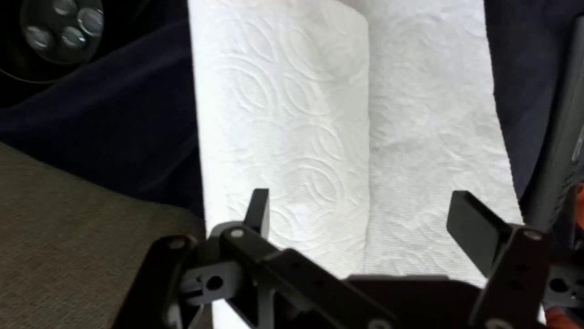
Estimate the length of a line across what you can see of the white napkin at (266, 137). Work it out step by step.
Actual span ≈ 11.2 cm
Edges: (199, 138), (368, 137)
Span in the image = √((368 − 199)² + (138 − 137)²) = 169 px
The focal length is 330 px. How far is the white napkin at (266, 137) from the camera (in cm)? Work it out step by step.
Depth = focal length × actual span ÷ span in the image = 330 × 11.2 ÷ 169 = 21.9 cm
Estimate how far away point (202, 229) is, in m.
0.347
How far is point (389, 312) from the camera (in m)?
0.074
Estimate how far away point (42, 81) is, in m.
0.256
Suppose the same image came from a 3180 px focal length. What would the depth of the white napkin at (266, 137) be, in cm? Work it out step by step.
Depth = focal length × actual span ÷ span in the image = 3180 × 11.2 ÷ 169 = 210.7 cm
